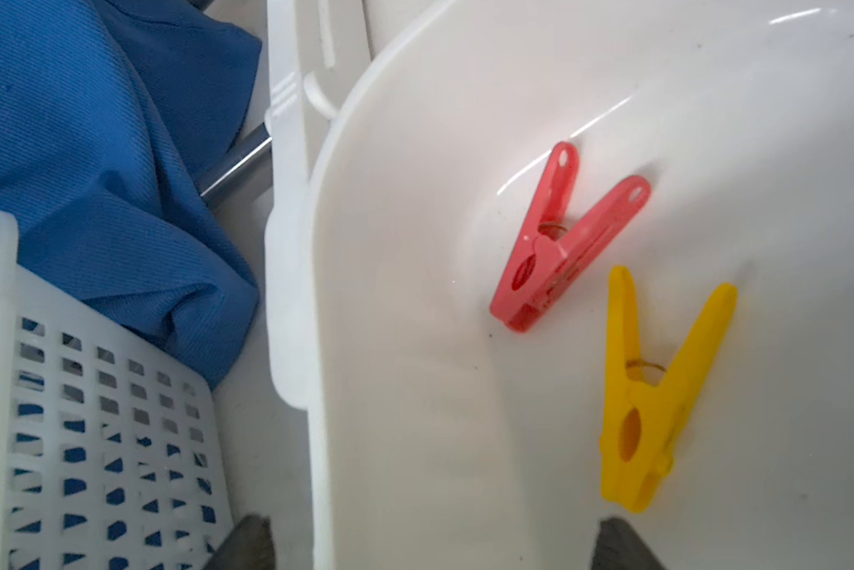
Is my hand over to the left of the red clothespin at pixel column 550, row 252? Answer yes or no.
yes
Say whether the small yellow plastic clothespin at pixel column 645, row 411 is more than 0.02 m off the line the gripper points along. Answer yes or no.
yes
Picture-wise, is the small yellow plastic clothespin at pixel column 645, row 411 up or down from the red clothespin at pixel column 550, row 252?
down
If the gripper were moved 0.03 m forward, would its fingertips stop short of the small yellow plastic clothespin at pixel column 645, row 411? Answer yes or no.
yes
